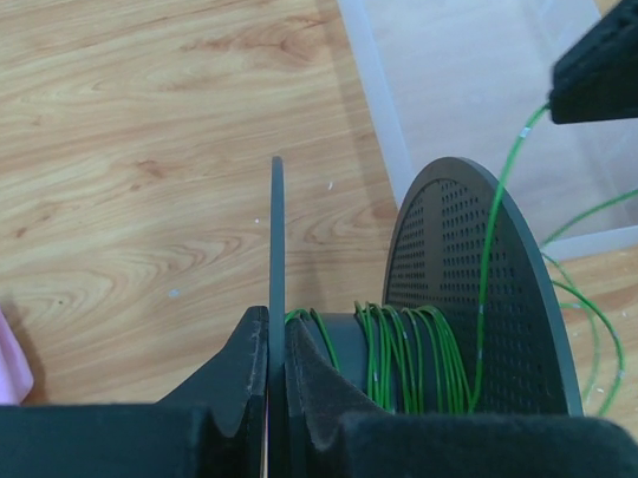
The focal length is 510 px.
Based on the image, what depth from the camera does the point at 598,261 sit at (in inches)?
15.43

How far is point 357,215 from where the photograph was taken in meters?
0.399

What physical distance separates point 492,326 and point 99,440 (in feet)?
0.430

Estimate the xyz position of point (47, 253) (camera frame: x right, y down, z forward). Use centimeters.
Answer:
(-21.2, 1.1, 38.1)

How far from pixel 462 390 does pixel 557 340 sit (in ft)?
0.151

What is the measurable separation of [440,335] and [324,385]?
8.7 cm

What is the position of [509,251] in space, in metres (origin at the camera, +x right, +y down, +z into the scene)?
(0.050, 0.004, 0.139)

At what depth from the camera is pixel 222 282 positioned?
1.237 ft

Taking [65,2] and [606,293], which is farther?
[65,2]

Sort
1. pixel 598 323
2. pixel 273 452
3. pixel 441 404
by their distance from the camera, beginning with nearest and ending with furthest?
pixel 273 452 < pixel 441 404 < pixel 598 323

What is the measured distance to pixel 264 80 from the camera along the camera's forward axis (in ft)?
1.441

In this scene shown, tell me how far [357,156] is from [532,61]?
0.174 meters

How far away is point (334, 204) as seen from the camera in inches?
15.80

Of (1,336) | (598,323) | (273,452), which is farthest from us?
(598,323)

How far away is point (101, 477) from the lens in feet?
0.097

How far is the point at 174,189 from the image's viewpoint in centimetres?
40.2

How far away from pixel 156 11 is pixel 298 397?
1.535 ft

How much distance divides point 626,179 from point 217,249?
31.1 cm

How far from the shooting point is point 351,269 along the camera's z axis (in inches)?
15.11

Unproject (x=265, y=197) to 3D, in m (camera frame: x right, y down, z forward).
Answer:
(-0.043, -0.032, 0.402)

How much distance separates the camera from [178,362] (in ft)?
1.167

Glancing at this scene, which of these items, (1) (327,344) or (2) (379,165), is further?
(2) (379,165)

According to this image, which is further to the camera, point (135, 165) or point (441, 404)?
point (135, 165)
